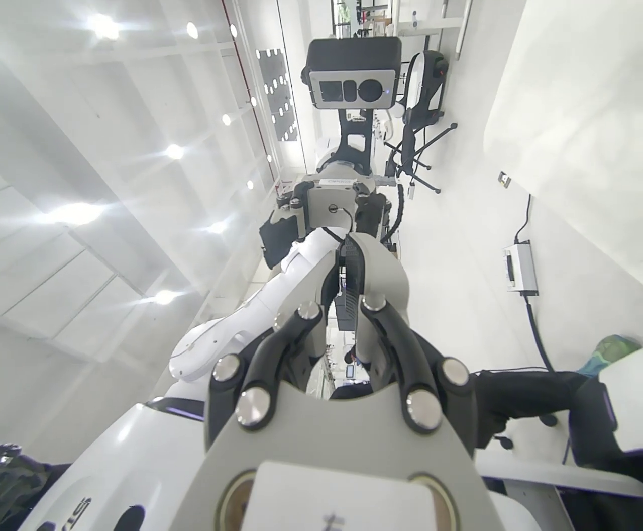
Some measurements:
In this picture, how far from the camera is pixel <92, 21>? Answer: about 2922 millimetres
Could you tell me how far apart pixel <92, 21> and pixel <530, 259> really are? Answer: about 5571 millimetres
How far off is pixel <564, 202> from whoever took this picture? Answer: about 245 millimetres
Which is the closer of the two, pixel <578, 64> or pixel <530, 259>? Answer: pixel <578, 64>
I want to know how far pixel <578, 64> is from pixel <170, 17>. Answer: about 6190 millimetres
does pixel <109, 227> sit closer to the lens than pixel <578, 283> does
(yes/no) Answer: no
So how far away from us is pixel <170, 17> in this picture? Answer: about 3881 millimetres
